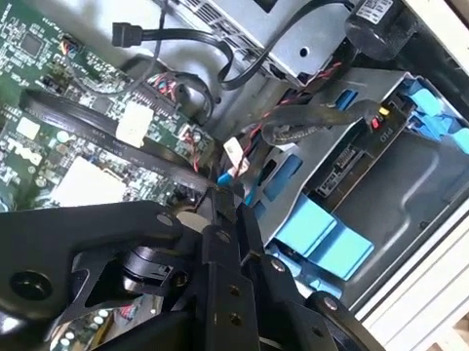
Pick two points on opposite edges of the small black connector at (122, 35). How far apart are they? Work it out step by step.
Real size ≈ 1.8 cm
Endpoints: (112, 35), (141, 35)
Size in the image = 141 - 112 = 29 px
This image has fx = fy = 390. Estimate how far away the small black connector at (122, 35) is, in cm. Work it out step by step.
Distance = focal length × real size / size in the image = 390 × 1.8 / 29 = 24.2 cm
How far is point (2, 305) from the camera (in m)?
0.062
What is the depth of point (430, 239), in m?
0.200
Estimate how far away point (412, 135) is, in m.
0.256
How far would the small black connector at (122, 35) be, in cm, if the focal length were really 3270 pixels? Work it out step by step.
Distance = focal length × real size / size in the image = 3270 × 1.8 / 29 = 203.0 cm
